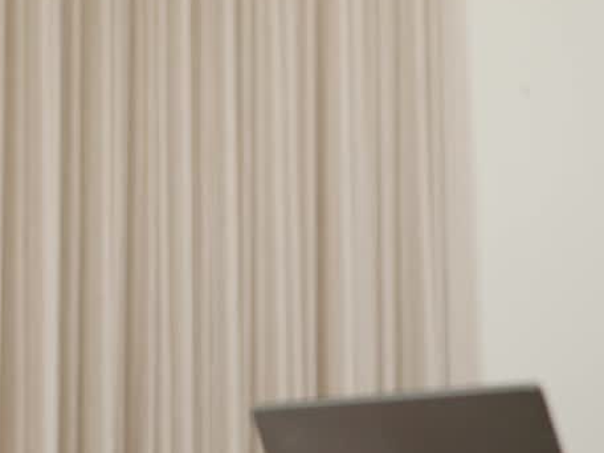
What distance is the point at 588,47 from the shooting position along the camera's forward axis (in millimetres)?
5852

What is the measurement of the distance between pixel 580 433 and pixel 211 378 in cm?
152

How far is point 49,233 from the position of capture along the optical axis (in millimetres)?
4288

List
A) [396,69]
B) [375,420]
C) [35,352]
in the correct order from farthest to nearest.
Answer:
[396,69]
[35,352]
[375,420]

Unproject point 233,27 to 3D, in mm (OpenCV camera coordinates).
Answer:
(-178, -524, 4759)

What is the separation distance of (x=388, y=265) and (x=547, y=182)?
0.84m

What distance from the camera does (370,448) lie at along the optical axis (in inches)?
86.6

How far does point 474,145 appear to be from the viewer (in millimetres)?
5452

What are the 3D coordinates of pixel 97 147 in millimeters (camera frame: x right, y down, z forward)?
(-504, -194, 4452)

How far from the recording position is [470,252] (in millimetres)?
5291

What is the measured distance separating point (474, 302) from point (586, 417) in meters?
0.68

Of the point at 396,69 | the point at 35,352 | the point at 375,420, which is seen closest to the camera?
the point at 375,420

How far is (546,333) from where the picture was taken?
18.5ft

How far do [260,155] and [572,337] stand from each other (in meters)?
1.42

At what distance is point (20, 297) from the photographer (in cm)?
425

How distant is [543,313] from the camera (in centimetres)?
565

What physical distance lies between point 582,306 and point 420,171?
902 millimetres

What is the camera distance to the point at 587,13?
5847 millimetres

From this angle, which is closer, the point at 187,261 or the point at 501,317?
the point at 187,261

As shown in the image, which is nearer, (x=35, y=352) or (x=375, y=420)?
(x=375, y=420)

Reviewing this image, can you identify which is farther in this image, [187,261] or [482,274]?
[482,274]

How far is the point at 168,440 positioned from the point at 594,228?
1.87 meters

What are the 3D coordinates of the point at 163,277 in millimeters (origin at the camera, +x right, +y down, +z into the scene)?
(-349, 129, 4577)
